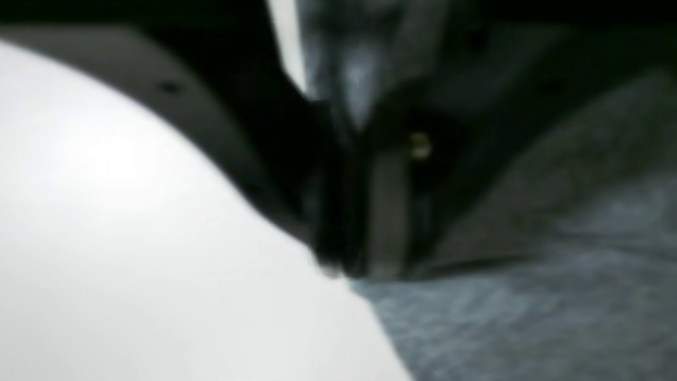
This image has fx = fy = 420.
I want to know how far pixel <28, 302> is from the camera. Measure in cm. 12.5 centimetres
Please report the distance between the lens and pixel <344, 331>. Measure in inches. 4.4 inches
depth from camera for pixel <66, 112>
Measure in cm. 12.6 centimetres
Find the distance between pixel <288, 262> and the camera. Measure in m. 0.115 metres
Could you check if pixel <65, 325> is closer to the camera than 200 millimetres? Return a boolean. true
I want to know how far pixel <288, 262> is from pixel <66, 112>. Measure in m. 0.077 metres
